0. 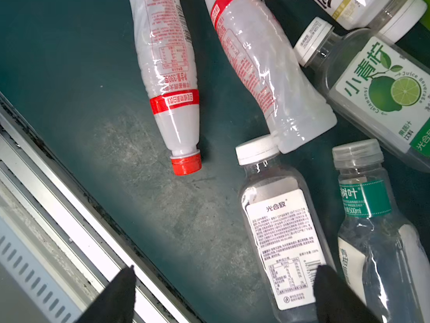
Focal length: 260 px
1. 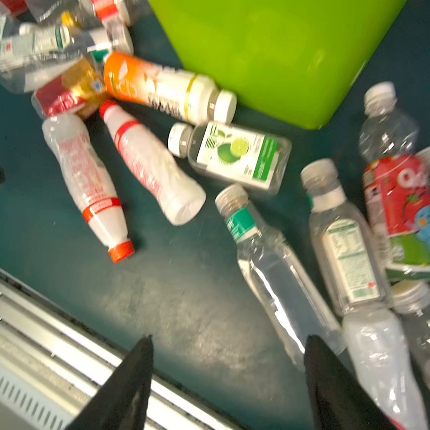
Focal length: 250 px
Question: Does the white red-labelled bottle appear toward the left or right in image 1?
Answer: Left

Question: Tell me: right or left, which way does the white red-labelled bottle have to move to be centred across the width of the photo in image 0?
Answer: Left

